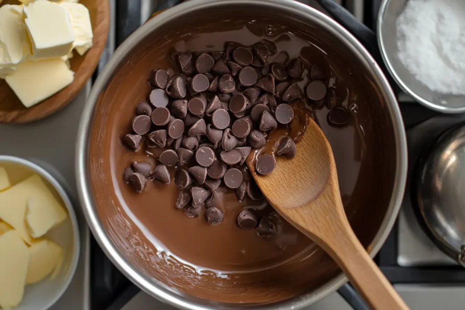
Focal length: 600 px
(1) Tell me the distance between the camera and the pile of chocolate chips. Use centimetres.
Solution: 35.2 cm.
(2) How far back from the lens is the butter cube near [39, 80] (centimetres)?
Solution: 33.6 cm.
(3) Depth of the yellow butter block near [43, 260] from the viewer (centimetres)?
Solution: 35.1 cm.
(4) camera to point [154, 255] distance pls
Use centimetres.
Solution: 35.1 cm.
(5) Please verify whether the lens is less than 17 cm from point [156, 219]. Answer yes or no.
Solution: No.
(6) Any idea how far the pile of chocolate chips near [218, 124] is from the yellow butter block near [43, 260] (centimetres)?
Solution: 13.1 cm.
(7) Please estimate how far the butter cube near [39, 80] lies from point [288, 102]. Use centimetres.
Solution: 14.4 cm.
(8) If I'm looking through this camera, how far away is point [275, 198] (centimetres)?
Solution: 34.2 cm.
